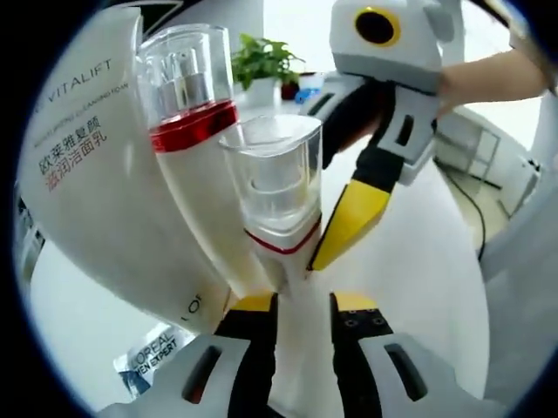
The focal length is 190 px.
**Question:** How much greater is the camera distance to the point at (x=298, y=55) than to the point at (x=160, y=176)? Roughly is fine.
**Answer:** 140 centimetres.

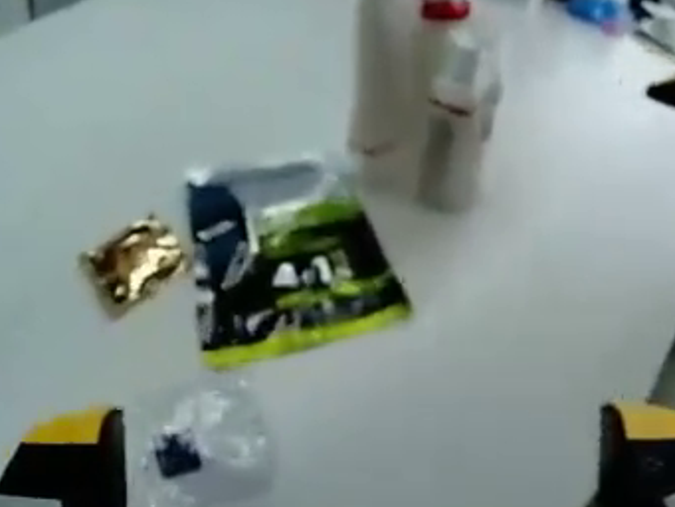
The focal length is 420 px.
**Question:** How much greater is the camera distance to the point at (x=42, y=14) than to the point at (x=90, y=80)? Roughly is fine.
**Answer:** 34 centimetres.

